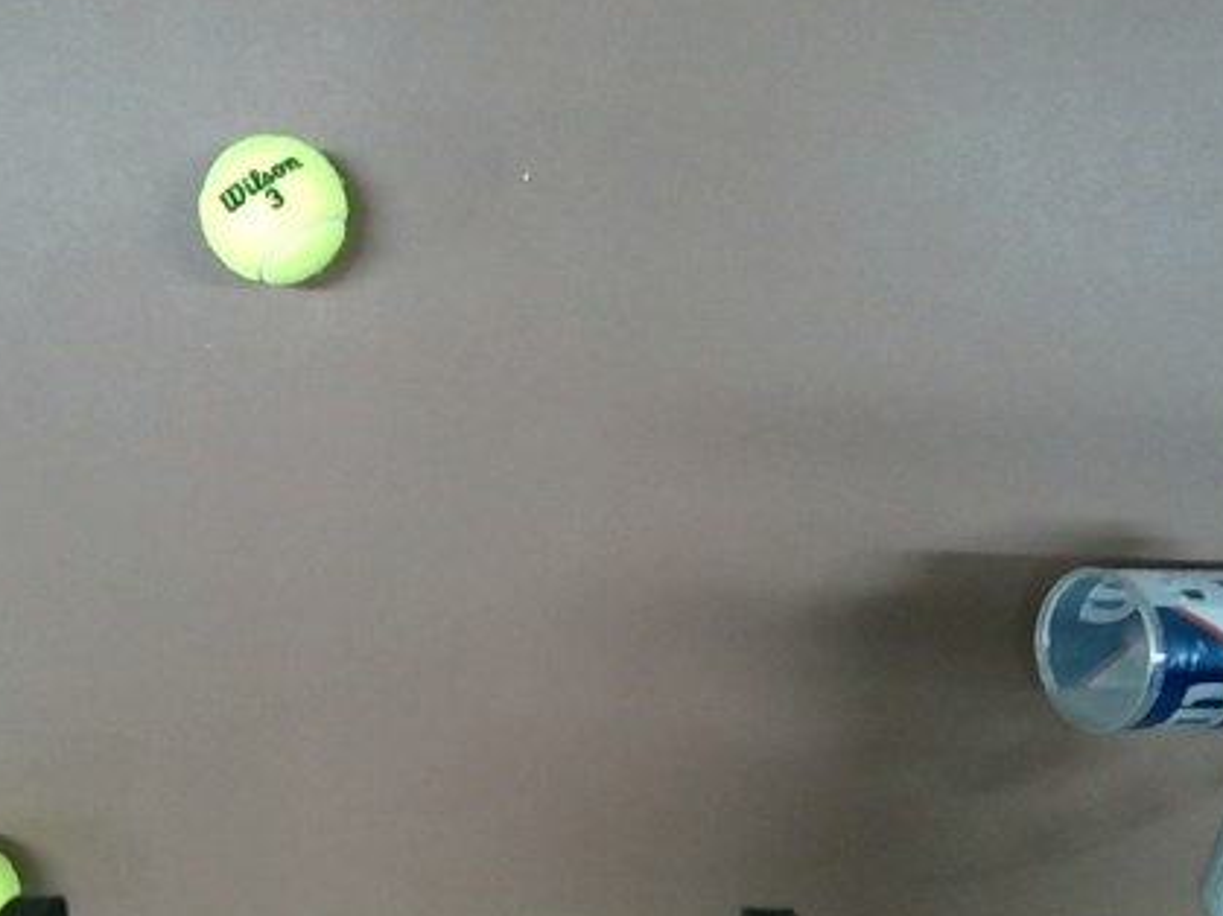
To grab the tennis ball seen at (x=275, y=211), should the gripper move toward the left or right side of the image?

left

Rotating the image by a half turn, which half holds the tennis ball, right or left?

right

